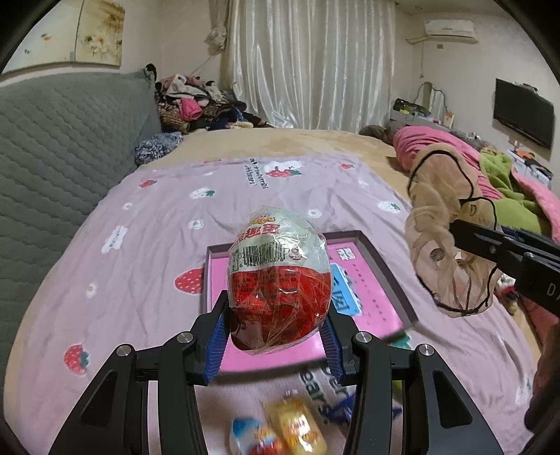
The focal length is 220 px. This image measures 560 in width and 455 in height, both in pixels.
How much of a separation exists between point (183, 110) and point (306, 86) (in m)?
1.50

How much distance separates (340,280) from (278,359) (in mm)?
174

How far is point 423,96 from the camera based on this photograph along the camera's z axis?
7.305ft

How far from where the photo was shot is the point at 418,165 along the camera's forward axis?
110mm

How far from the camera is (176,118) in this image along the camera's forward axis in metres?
1.28

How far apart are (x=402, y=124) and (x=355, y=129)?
143.2cm

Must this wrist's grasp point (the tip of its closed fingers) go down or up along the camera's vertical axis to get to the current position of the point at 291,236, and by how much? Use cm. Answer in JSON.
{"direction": "up", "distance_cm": 3.6}

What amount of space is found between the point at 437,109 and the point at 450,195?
3926 millimetres

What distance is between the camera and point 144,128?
3.253ft

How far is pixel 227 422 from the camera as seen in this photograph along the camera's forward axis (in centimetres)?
18.2

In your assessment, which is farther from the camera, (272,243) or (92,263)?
(92,263)

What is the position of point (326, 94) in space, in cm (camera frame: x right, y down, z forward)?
(60.2, -174.9, 212.8)

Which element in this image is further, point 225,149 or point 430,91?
point 430,91

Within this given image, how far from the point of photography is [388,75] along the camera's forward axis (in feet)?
6.68

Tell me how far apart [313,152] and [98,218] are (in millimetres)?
894

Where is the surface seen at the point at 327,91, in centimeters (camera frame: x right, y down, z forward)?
(61.0, -178.2, 210.8)

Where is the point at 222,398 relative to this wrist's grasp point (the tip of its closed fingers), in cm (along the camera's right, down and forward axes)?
(-6.7, 16.0, 7.8)

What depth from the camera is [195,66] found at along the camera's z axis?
170.2cm

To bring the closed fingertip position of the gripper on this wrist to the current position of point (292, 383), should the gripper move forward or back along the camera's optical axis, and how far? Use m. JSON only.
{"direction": "forward", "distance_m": 0.102}

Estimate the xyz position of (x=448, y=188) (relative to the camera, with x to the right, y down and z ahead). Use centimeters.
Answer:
(10.6, -3.2, 10.0)

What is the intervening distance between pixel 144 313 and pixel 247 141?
1.04m

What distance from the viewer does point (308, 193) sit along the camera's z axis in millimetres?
577

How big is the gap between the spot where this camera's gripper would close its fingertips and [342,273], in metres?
0.27

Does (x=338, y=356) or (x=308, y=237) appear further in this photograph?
(x=308, y=237)

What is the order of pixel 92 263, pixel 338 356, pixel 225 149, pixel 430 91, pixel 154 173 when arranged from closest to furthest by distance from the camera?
pixel 338 356 < pixel 92 263 < pixel 154 173 < pixel 225 149 < pixel 430 91

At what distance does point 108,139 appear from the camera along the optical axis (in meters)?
0.66

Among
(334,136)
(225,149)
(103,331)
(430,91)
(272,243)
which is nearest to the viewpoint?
(272,243)
